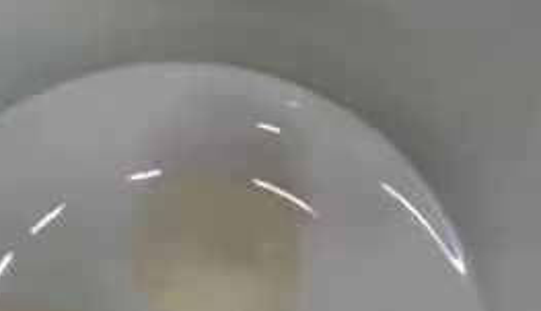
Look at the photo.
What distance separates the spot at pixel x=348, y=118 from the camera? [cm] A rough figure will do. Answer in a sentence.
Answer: The estimated depth of the spot at pixel x=348, y=118 from the camera is 34 cm.
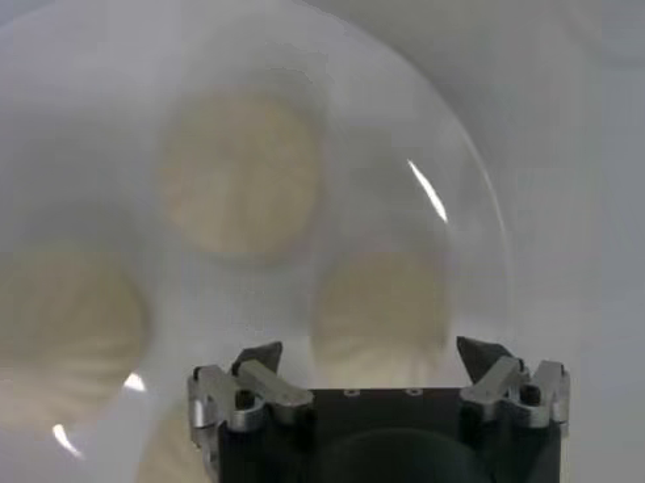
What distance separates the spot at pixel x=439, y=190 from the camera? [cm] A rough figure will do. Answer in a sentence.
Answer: The estimated depth of the spot at pixel x=439, y=190 from the camera is 24 cm.
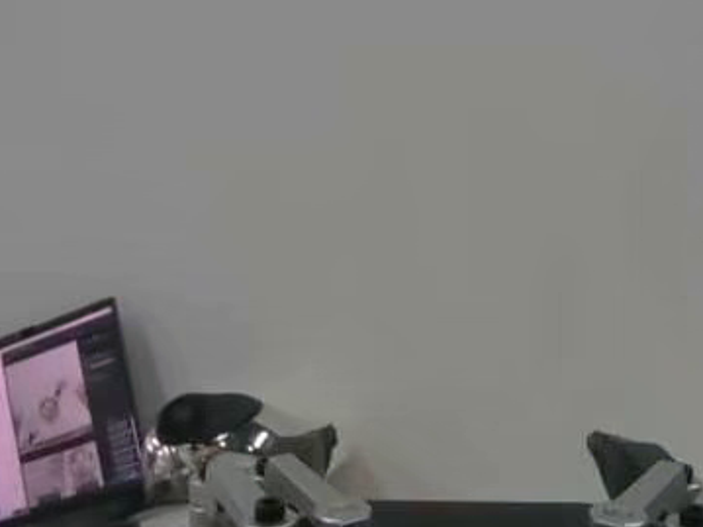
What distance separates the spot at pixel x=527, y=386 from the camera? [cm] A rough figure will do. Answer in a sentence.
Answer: The estimated depth of the spot at pixel x=527, y=386 from the camera is 69 cm.
